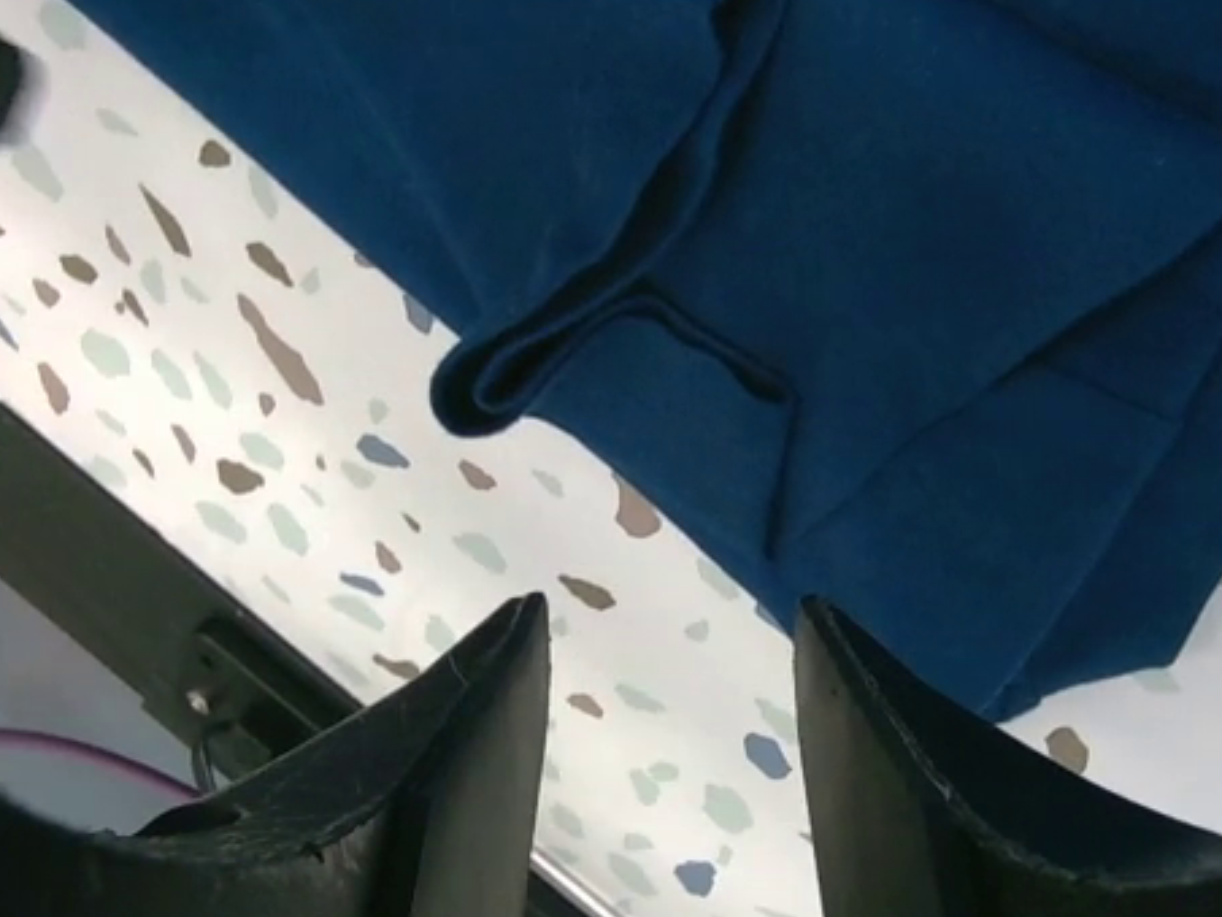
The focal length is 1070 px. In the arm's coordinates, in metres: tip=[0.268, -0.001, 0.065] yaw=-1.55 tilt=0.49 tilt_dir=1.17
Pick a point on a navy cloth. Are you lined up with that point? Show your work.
Navy cloth: at (961, 206)
Spot straight below the gripper: (788, 450)
Offset right in the picture ≈ 0.022 m
Offset up in the picture ≈ 0.049 m
Picture right, in the arm's axes = (cos(yaw), sin(yaw)) = (cos(-1.55), sin(-1.55)) = (0.021, -1.000)
Picture up, in the arm's axes = (-sin(yaw), cos(yaw)) = (1.000, 0.021)
Move = offset right * picture right + offset up * picture up = 0.022 * (0.021, -1.000) + 0.049 * (1.000, 0.021) = (0.049, -0.021) m
Goal = tip + move = (0.268, -0.001) + (0.049, -0.021) = (0.317, -0.022) m
Distance to move = sqrt(0.049^2 + (-0.021)^2) = 0.053 m
Lined up (within 0.02 m)? 0.053 >= 0.02, so no
